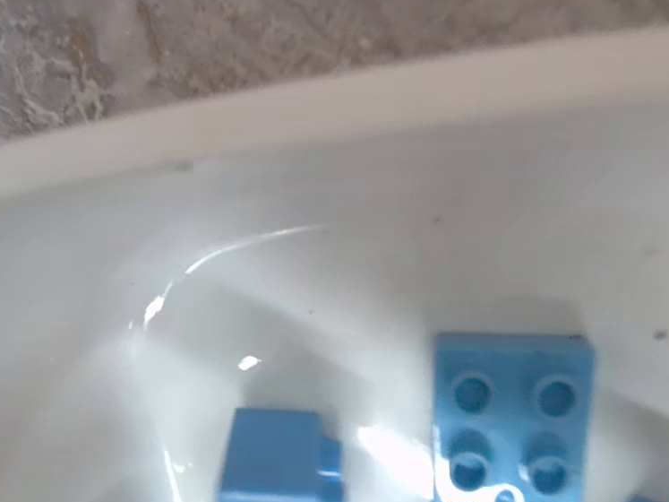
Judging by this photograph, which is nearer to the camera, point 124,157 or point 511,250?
point 124,157

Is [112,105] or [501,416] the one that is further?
[112,105]

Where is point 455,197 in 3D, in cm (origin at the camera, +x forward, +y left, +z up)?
(12.1, -2.4, 0.9)

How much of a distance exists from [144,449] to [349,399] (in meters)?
0.05

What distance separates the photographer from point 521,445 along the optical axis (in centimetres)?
11.5

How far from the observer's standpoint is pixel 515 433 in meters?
0.12

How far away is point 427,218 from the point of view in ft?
0.40

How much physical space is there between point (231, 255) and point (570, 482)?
8.1 cm

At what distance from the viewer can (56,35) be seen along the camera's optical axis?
13.6cm

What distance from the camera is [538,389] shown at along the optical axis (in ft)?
0.36

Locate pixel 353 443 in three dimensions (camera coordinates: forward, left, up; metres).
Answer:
(0.135, -0.005, -0.042)

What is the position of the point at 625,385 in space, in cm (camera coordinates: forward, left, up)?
(11.8, -6.1, -2.6)

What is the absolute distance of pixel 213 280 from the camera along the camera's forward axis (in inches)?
5.09

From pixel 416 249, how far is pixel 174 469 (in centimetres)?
7.7

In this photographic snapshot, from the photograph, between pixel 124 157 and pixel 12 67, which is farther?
pixel 12 67

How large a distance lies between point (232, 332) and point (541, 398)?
6.7 cm

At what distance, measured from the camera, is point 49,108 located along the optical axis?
0.14 metres

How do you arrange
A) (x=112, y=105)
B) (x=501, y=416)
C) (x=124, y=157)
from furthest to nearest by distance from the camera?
(x=112, y=105) → (x=501, y=416) → (x=124, y=157)

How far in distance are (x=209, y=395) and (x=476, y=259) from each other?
6.7cm

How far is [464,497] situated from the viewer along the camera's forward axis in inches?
4.66

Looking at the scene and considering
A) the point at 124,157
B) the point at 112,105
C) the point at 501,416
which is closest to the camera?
the point at 124,157

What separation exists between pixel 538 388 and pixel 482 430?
0.01 m

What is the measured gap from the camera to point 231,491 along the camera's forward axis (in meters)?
0.10
